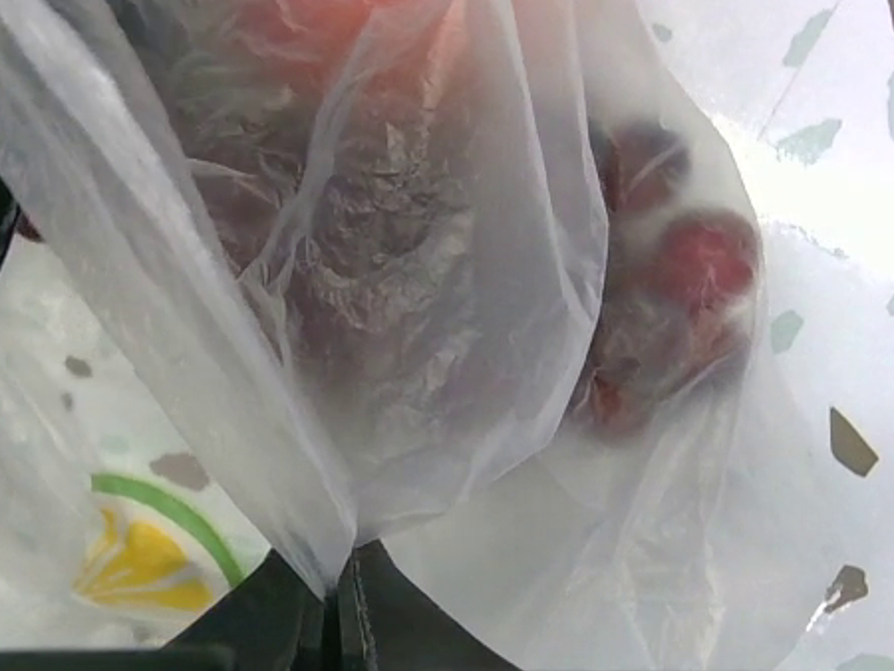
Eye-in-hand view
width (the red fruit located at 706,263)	2.3 centimetres
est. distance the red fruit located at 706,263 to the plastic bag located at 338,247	8.9 centimetres
